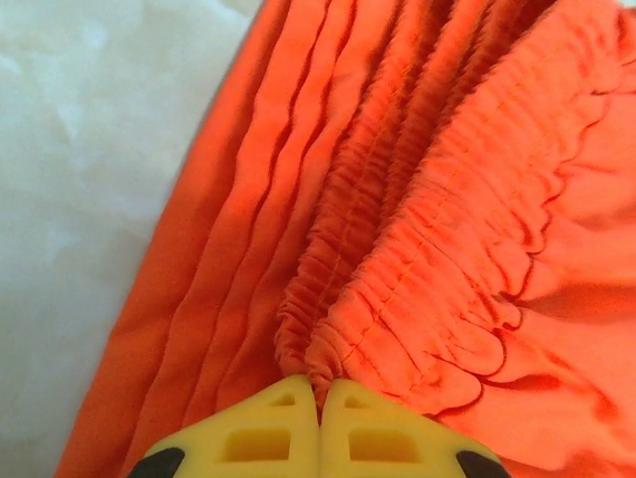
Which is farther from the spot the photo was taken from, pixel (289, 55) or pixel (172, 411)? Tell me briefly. Pixel (289, 55), I'd say.
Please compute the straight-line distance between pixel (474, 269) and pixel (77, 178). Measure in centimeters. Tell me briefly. ~10.4 centimetres
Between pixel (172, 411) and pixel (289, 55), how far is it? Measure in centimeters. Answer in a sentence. That's roughly 10.2 centimetres.
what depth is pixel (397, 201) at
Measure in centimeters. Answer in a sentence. The depth is 12.3 centimetres.
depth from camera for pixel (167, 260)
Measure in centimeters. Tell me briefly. Depth: 10.9 centimetres.
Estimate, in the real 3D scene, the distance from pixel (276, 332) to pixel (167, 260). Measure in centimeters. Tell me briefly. Best guess: 3.2 centimetres.
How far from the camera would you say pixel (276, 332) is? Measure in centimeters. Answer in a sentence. It's about 10.7 centimetres away.
